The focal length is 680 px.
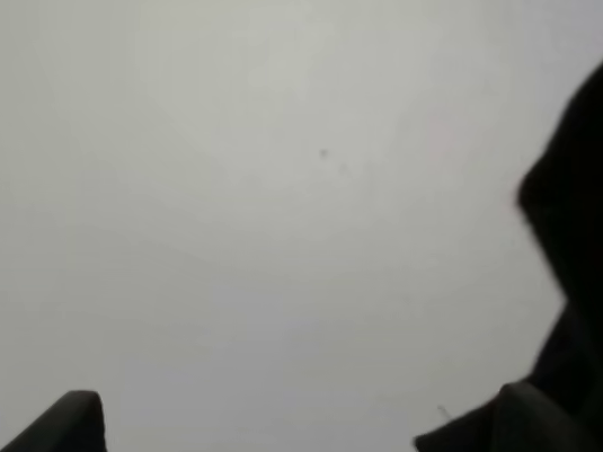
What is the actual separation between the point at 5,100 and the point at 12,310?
0.129 m

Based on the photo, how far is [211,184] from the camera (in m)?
0.277

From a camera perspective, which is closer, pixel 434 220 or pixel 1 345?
pixel 434 220

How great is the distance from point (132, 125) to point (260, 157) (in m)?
0.091

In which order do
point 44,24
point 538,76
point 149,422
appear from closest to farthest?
point 538,76, point 149,422, point 44,24

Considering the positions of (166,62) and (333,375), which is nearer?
(333,375)

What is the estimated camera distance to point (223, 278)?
0.871 feet

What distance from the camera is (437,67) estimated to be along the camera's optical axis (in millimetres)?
214

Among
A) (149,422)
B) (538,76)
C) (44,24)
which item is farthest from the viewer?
(44,24)

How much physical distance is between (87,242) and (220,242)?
0.098 meters

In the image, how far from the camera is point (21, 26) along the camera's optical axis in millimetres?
406

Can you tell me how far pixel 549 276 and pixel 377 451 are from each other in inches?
2.96

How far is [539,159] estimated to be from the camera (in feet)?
0.626

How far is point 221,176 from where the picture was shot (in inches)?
10.76

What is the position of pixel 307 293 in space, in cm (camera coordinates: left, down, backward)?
(-0.2, 2.4, -23.6)

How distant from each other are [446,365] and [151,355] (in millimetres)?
140

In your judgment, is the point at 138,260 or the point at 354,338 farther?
the point at 138,260

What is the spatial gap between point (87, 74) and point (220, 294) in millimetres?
159

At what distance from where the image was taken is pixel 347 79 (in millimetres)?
237

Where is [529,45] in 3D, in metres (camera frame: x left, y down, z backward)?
(-0.064, -0.051, -0.196)

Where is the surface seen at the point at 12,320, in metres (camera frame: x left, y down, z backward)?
(0.159, 0.052, -0.371)

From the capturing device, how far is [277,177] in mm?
253

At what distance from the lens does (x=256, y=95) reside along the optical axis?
26.6cm
